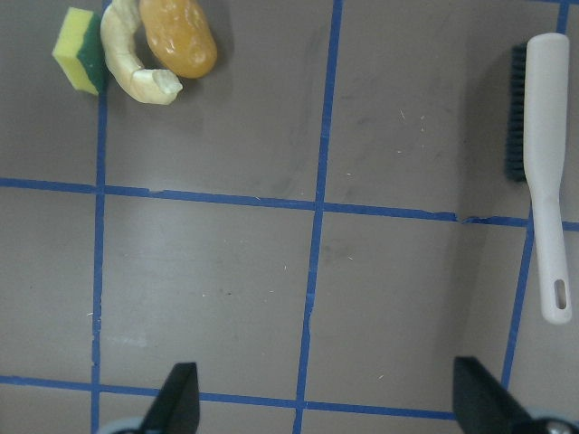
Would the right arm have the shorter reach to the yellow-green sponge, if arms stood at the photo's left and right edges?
no
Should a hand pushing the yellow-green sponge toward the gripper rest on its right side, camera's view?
no
